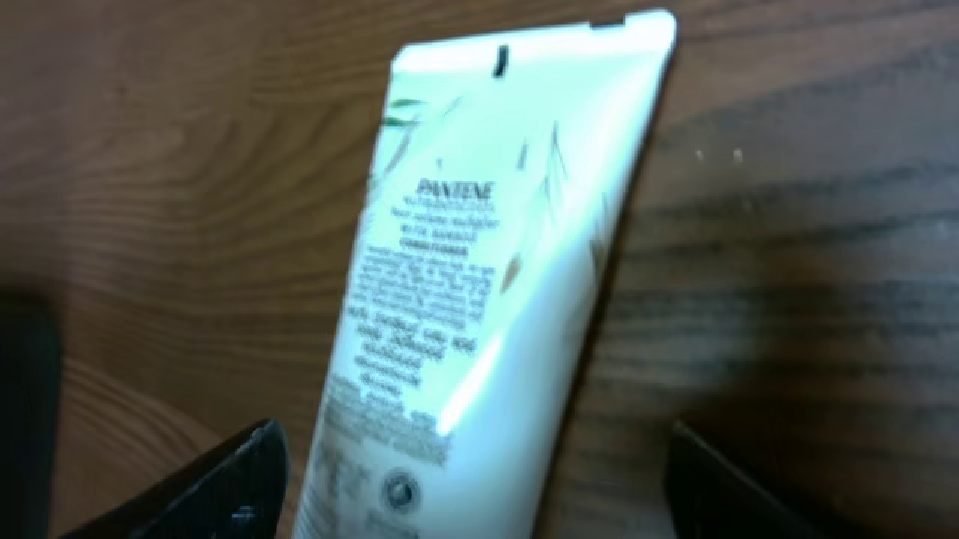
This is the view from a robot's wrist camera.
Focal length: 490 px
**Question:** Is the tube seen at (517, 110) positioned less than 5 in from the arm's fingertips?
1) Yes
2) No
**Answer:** 1

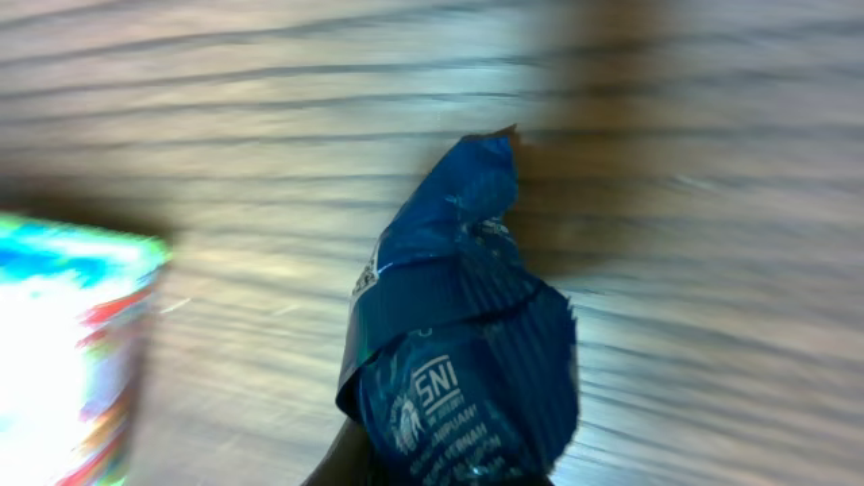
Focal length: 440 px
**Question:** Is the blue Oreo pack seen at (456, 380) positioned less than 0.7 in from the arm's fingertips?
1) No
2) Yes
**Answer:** 1

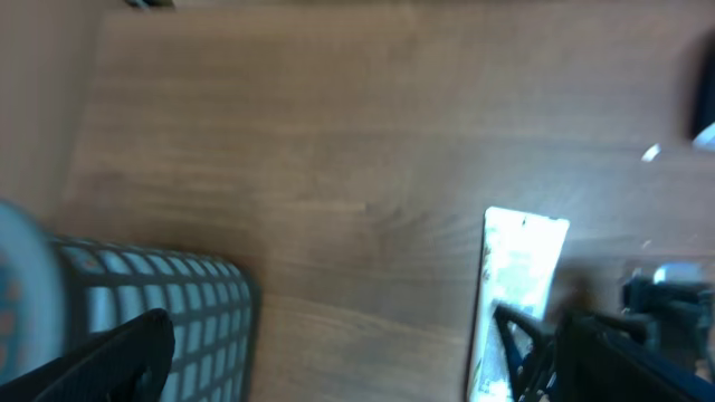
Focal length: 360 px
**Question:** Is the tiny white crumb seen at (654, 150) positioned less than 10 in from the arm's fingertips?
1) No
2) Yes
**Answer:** 1

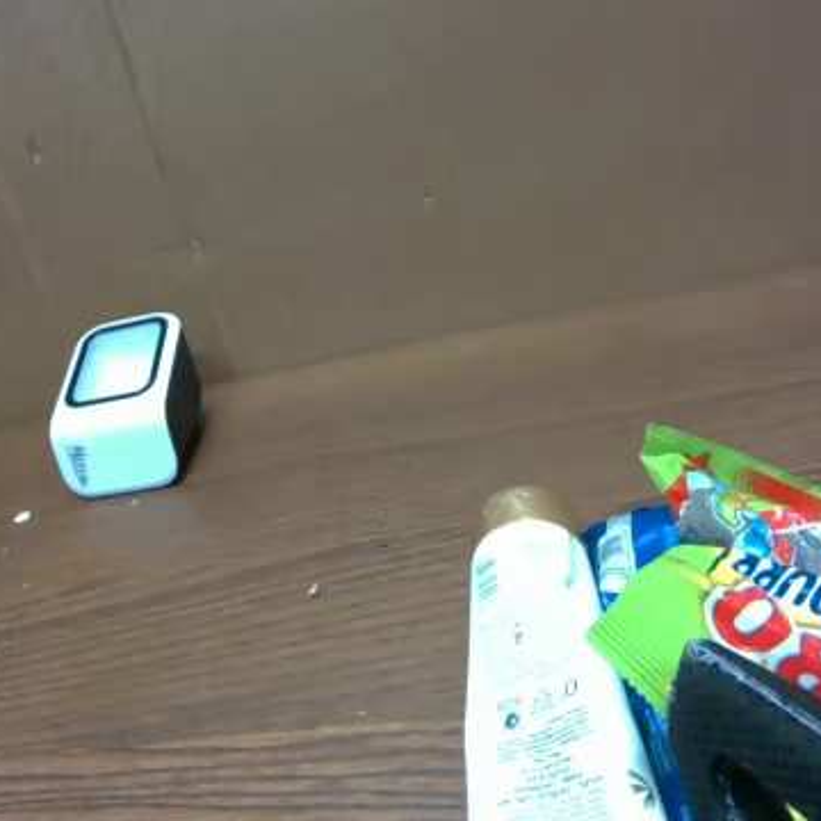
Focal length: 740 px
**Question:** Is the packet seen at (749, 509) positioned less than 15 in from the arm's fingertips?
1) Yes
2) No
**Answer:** 1

